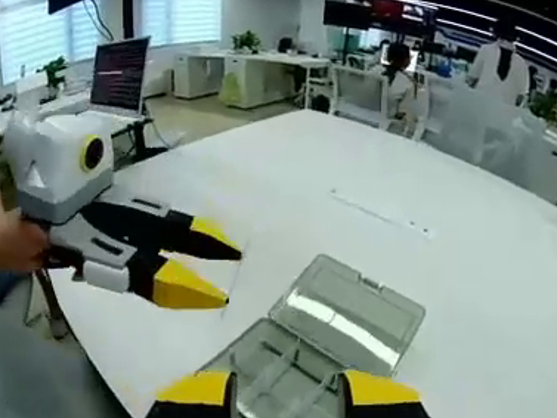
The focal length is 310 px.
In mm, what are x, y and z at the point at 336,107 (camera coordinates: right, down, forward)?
(440, -788, 2283)

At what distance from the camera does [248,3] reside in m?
4.82

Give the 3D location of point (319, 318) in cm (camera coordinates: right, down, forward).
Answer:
(5.0, 13.1, 35.8)

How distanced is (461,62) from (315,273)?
5.89 m

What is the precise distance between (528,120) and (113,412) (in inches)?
59.49

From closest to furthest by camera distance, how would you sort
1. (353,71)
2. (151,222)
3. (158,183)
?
(151,222), (158,183), (353,71)

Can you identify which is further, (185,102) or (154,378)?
(185,102)

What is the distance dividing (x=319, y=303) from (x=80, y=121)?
1.061ft

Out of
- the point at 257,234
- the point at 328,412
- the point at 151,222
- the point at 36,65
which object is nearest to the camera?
the point at 151,222

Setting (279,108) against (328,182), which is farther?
(279,108)

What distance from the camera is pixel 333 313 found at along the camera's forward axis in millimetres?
360

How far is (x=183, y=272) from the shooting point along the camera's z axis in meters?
0.19

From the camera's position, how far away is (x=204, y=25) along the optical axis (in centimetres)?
450.4

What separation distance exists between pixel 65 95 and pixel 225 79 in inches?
92.10

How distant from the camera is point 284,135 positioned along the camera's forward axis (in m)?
1.04

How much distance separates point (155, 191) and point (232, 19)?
209.02 inches

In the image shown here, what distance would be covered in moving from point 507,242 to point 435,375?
452 mm

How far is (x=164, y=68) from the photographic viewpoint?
4414 millimetres

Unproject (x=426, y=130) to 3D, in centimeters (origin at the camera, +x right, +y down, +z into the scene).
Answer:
(95.1, -52.1, 181.7)

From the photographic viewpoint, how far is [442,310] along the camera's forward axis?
1.394 ft

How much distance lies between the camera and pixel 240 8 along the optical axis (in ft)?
15.60

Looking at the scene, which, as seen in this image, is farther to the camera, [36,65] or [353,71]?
[36,65]

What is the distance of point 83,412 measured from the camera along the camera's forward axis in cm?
22.9
